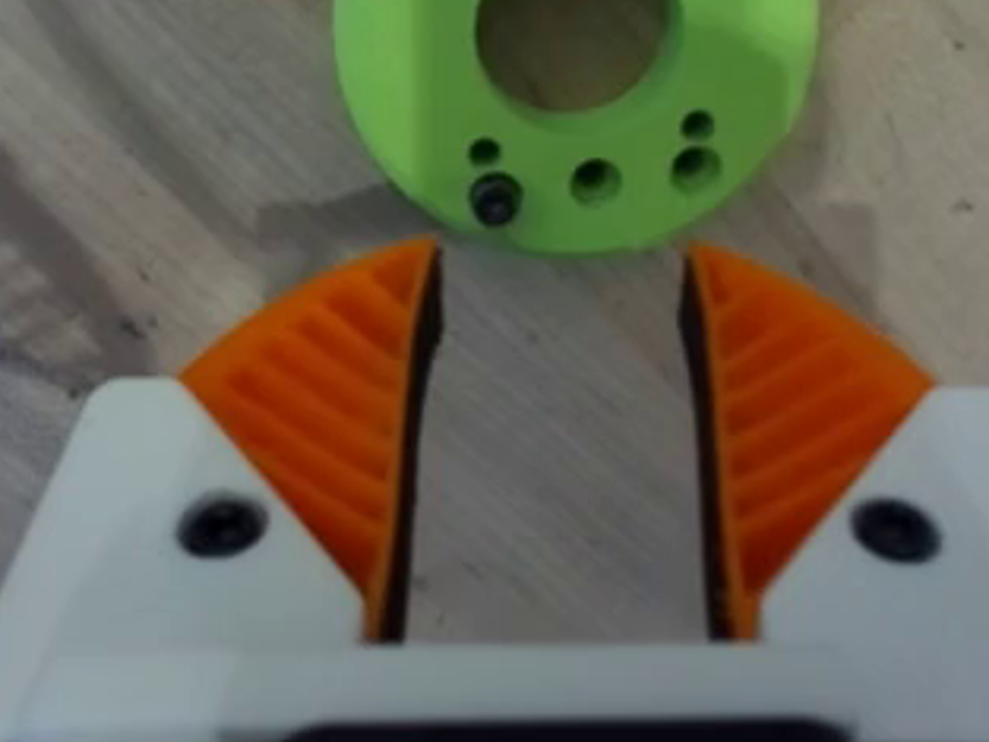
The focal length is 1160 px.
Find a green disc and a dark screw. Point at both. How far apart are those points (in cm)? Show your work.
Green disc: pixel (731, 1), depth: about 20.9 cm
Dark screw: pixel (497, 197), depth: about 21.9 cm
Gap in the image plane: about 5.5 cm
Depth gap = 21.9 - 20.9 = 1.0 cm
Straight-line distance = sqrt(gap in the image plane^2 + depth gap^2) = sqrt(5.5^2 + 1.0^2) = 5.6 cm
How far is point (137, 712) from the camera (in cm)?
11.4
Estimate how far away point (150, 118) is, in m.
0.229
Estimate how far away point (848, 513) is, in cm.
14.3
